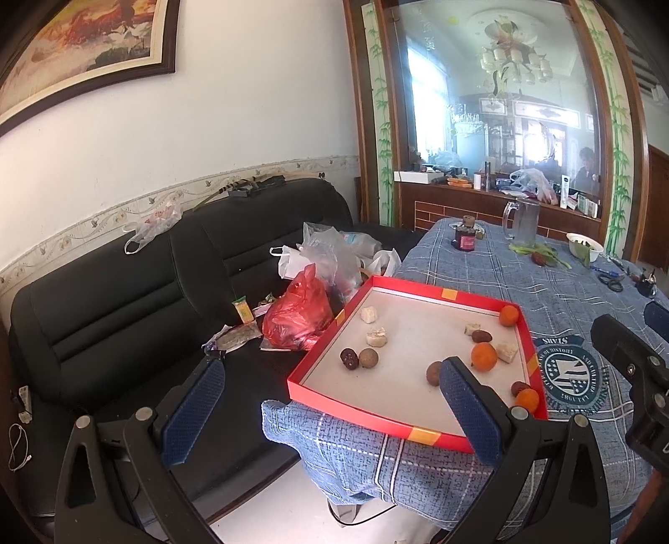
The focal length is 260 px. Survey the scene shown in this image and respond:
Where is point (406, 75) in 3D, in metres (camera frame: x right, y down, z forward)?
(0.473, -1.324, 1.204)

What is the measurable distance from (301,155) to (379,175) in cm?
53.8

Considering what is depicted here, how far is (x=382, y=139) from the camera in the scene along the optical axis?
4.763 ft

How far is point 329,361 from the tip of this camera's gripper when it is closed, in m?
0.164

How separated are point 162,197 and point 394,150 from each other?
125.8 cm

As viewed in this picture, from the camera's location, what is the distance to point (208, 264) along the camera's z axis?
91.2 centimetres

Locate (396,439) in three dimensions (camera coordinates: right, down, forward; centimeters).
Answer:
(5.7, 14.0, 19.7)

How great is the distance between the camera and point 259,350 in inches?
31.98

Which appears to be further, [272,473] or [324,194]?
[324,194]

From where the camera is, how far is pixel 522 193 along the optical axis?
0.972m

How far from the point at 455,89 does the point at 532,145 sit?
0.554 metres

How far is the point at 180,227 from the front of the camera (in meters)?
0.848

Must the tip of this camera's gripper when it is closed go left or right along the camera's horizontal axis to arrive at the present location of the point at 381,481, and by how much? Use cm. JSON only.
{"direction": "right", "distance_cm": 4.5}

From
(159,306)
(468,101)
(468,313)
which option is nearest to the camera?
(468,313)

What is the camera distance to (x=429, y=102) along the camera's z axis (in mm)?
1231

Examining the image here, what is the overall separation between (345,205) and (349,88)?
1015 millimetres

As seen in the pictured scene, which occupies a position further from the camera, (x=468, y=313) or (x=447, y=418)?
(x=468, y=313)

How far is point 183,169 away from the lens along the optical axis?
96.5 centimetres

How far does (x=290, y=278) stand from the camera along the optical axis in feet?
3.396

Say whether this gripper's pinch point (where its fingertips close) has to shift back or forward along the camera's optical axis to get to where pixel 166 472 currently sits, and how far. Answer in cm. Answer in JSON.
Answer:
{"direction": "back", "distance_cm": 9.0}

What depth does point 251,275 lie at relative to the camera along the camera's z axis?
1028mm

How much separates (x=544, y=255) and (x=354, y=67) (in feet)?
5.001

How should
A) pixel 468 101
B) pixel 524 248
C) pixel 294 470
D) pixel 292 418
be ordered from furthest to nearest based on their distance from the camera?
pixel 468 101 → pixel 294 470 → pixel 524 248 → pixel 292 418

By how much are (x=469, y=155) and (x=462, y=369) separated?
5.070 ft

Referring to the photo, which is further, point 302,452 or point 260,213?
point 260,213

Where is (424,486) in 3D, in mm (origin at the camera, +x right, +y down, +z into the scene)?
(80, 175, 161)

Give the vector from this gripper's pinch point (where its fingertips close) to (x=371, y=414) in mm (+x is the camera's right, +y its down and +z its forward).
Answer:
(32, 73, 62)
